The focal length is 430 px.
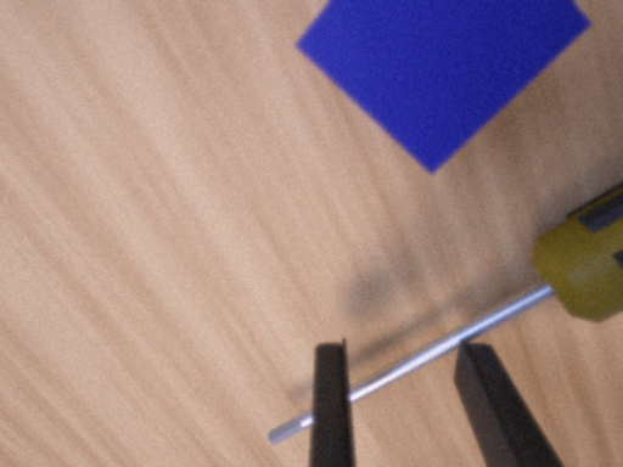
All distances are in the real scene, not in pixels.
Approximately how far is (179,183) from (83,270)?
0.107ft

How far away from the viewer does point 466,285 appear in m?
0.091

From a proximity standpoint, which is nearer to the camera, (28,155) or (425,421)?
(28,155)

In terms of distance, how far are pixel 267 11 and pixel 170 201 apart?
0.133 feet

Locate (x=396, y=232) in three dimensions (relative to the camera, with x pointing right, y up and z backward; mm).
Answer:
(17, 0, -87)

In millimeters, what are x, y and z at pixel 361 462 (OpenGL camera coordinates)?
(14, -62, -117)

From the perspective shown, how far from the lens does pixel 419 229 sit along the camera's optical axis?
0.285 feet

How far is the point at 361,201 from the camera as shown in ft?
0.279

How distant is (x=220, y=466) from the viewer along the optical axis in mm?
121

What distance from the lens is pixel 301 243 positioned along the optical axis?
0.295 ft

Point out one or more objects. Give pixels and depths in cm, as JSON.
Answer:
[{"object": "cube", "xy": [437, 62], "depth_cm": 5.1}, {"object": "screwdriver", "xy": [566, 266], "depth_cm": 7.1}]

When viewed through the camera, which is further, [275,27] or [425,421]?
[425,421]

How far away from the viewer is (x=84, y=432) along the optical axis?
119 millimetres

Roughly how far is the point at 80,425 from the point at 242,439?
4.5 centimetres

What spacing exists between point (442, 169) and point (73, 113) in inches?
2.79

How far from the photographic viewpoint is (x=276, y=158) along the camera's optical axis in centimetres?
8.3

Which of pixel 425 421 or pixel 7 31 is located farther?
pixel 425 421

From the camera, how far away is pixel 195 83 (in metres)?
0.078
